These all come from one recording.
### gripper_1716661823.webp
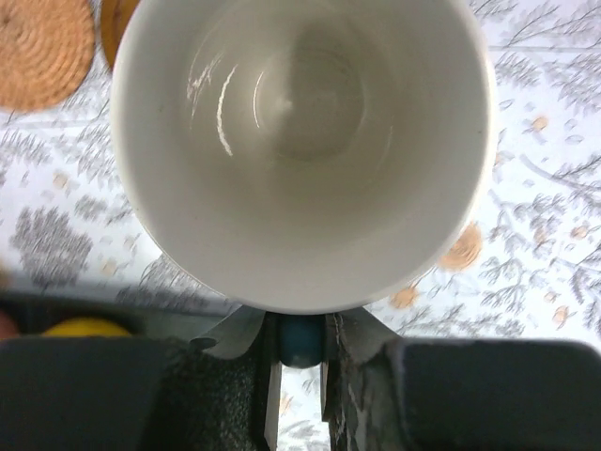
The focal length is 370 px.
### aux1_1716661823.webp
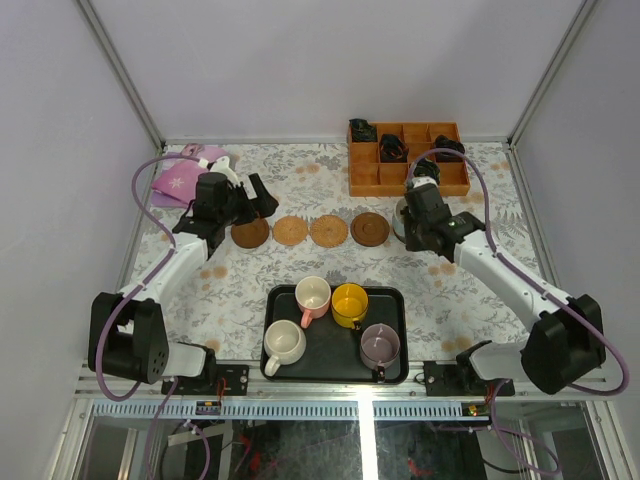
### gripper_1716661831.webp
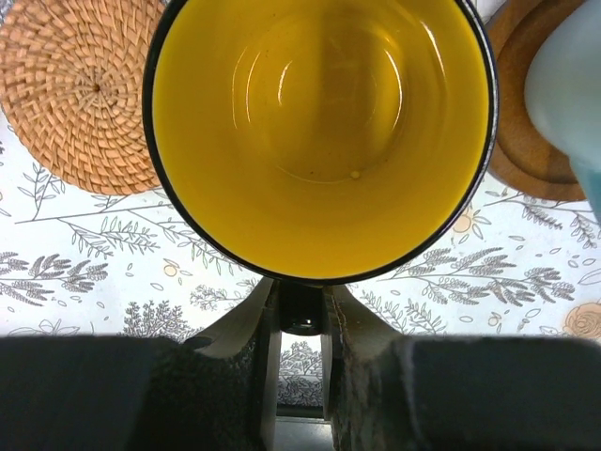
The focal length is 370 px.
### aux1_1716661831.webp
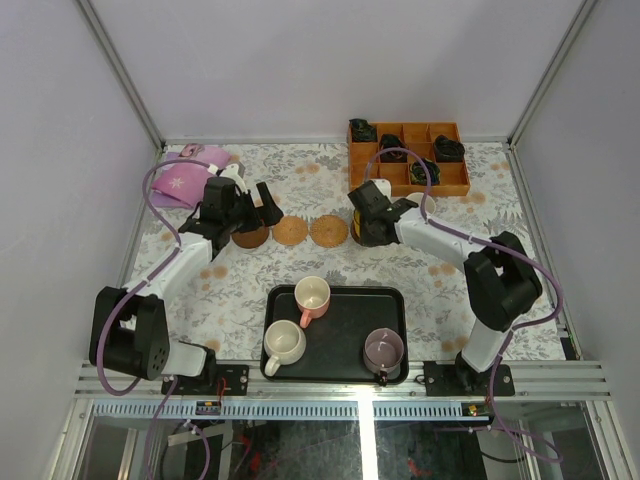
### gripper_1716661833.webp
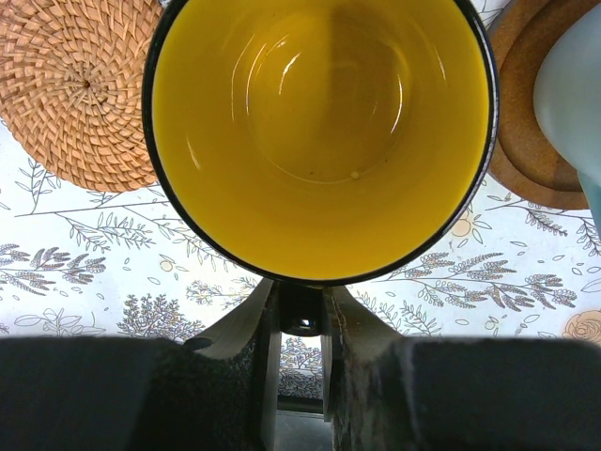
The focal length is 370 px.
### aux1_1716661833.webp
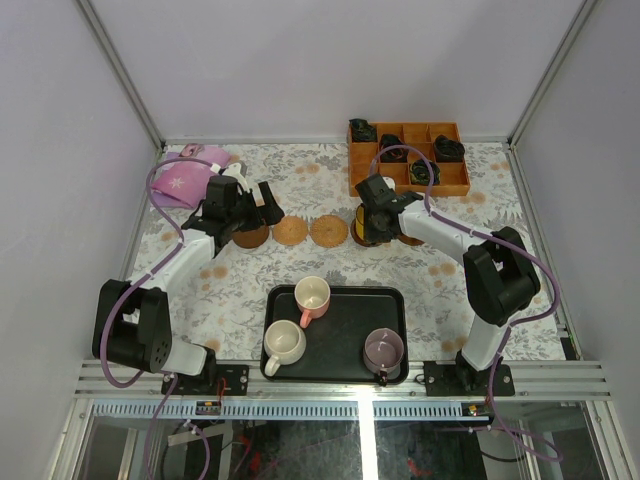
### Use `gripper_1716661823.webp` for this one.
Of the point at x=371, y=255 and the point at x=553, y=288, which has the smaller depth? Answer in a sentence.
Between the point at x=371, y=255 and the point at x=553, y=288, the one closer to the camera is the point at x=371, y=255.

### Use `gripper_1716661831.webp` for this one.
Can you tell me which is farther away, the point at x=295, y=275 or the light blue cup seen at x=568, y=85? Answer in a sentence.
Measured from the camera, the farther of the point at x=295, y=275 and the light blue cup seen at x=568, y=85 is the light blue cup seen at x=568, y=85.

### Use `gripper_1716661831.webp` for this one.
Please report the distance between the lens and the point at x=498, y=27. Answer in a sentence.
Measured from the camera, the point at x=498, y=27 is 164 mm away.

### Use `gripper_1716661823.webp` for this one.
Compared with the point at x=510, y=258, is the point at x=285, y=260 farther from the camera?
no

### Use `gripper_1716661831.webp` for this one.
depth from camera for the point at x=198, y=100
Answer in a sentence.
Looking through the camera, the point at x=198, y=100 is about 112 mm away.

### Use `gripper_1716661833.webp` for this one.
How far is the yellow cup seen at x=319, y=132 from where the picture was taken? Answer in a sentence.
Looking through the camera, the yellow cup seen at x=319, y=132 is about 168 mm away.

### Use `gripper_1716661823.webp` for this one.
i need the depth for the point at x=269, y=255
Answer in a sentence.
Judging by eye, the point at x=269, y=255 is 96 mm from the camera.

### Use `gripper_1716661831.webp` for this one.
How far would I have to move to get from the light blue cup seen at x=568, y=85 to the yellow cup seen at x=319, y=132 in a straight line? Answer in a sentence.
The segment joining the light blue cup seen at x=568, y=85 and the yellow cup seen at x=319, y=132 has a length of 95 mm.

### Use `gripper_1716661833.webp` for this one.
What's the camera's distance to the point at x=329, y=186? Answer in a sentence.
The distance between the lens and the point at x=329, y=186 is 163 mm.

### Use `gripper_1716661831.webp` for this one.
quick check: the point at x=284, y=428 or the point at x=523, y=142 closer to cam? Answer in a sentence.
Looking at the point at x=284, y=428 and the point at x=523, y=142, the camera sits closer to the point at x=523, y=142.

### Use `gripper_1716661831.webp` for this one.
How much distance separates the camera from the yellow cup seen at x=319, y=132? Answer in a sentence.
The distance from the camera to the yellow cup seen at x=319, y=132 is 167 mm.

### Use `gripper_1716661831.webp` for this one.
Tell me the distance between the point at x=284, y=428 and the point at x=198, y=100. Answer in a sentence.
The real-world distance between the point at x=284, y=428 and the point at x=198, y=100 is approximately 225 mm.

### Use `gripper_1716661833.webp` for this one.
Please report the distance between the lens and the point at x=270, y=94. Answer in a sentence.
Measured from the camera, the point at x=270, y=94 is 160 mm away.

